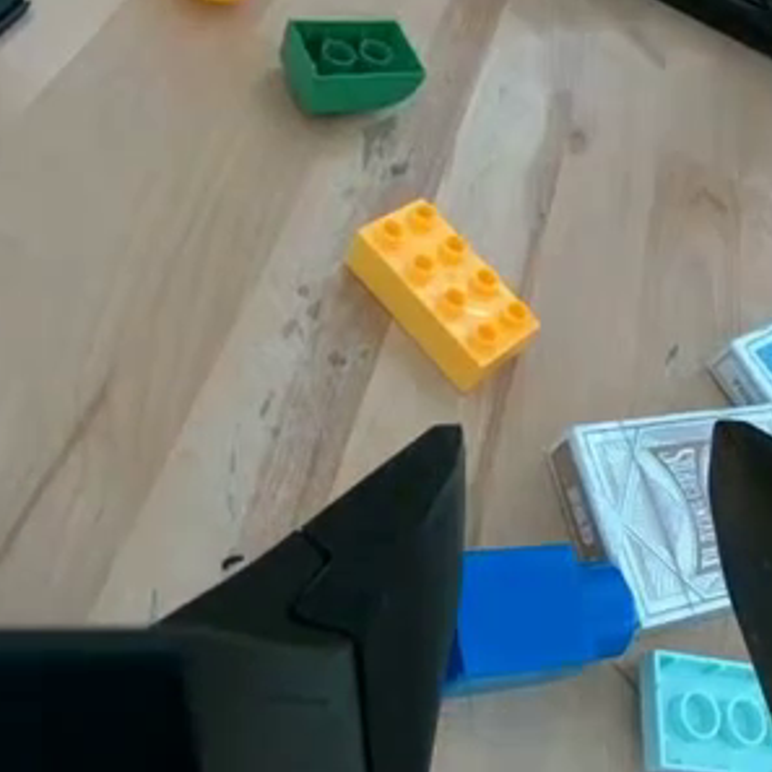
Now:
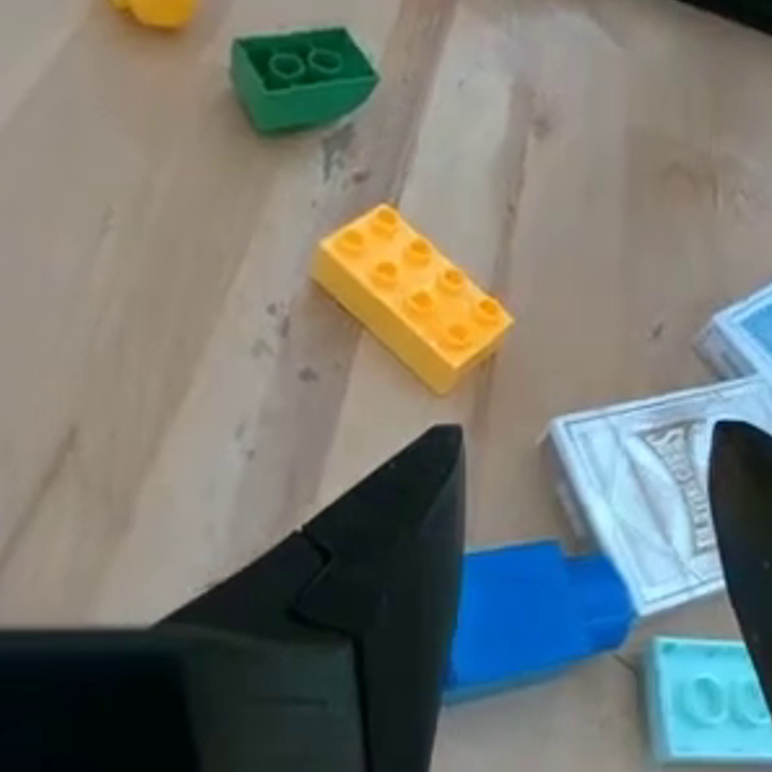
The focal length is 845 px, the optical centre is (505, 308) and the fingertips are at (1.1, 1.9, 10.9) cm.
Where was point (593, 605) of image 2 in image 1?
[598, 612]
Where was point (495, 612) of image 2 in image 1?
[503, 611]
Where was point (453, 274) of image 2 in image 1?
[486, 274]
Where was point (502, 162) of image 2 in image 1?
[537, 170]
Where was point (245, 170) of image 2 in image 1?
[288, 150]
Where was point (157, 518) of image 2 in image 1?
[182, 483]
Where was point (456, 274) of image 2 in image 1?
[488, 274]
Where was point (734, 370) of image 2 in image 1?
[746, 397]
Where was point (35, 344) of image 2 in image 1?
[72, 299]
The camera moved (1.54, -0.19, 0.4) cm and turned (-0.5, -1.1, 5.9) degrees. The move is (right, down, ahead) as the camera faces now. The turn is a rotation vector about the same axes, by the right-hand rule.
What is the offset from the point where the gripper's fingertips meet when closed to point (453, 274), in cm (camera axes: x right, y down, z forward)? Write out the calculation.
Match in image 1: (486, 274)
Lens distortion: small
Without the rotation = (486, 274) rotated by (0.5, 1.1, -5.9) degrees = (498, 268)
Parallax in x = 498 - 453 = 45 px
Pixels from centre = 498 - 505 = -7 px
Depth = (focal length * move right - pixels from centre * move ahead) / parallax = (845 * 1.54 - (-7) * 0.4) / 45 = (1301.3 - (-2.8)) / 45 = 1304.1 / 45 = 29.0 cm
Right of the camera = (x - centre x) * depth / focal length = (453 - 505) * 29.0 / 845 = -1.8 cm
Down from the camera = (y - centre y) * depth / focal length = (274 - 308) * 29.0 / 845 = -1.2 cm
From the fingertips = (right, down, depth) - fingertips = (-1.8, -1.2, 29.0) - (1.1, 1.9, 10.9) = (-2.9, -3.1, 18.1) cm
If I closed now, would that point be between the fingertips? no
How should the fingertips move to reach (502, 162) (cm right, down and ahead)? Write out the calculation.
Match in image 1: (537, 170)
Lens distortion: small
Without the rotation = (537, 170) rotated by (0.5, 1.1, -5.9) degrees = (539, 159)
Parallax in x = 539 - 502 = 37 px
Pixels from centre = 539 - 505 = 34 px
Depth = (focal length * move right - pixels from centre * move ahead) / parallax = (845 * 1.54 - 34 * 0.4) / 37 = (1301.3 - 13.6) / 37 = 1287.7 / 37 = 34.8 cm
Right of the camera = (x - centre x) * depth / focal length = (502 - 505) * 34.8 / 845 = -0.1 cm
Down from the camera = (y - centre y) * depth / focal length = (162 - 308) * 34.8 / 845 = -6.0 cm
From the fingertips = (right, down, depth) - fingertips = (-0.1, -6.0, 34.8) - (1.1, 1.9, 10.9) = (-1.2, -7.9, 23.9) cm
If I closed now, would that point be between the fingertips? no
